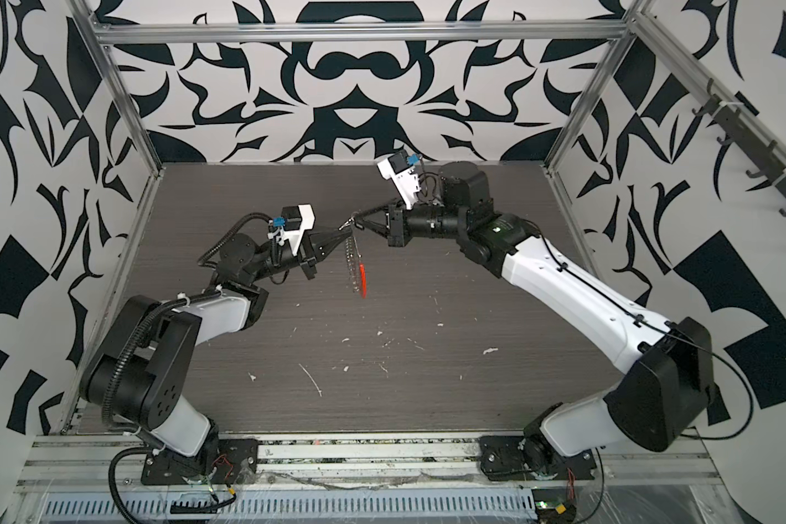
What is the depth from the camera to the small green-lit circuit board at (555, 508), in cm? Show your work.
Real size ≈ 7.0 cm
Edge pixels: (534, 508), (576, 508)
Size in the image = 576 - 534 = 42 px
Focal length ≈ 420 px
Depth = focal length * real size / size in the image = 420 * 7.0 / 42 = 70.0 cm
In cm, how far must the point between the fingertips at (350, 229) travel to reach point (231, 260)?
21.6
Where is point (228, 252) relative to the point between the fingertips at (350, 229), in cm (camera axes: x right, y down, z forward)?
-19.4, 3.0, -9.4
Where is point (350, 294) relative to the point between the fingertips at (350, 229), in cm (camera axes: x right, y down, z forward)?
0.7, 16.2, 22.5
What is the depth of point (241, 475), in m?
0.734
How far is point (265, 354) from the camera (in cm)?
88.0
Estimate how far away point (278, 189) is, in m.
1.240
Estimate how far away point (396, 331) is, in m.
0.919
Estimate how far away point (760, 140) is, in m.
0.643
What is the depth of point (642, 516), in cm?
70.3
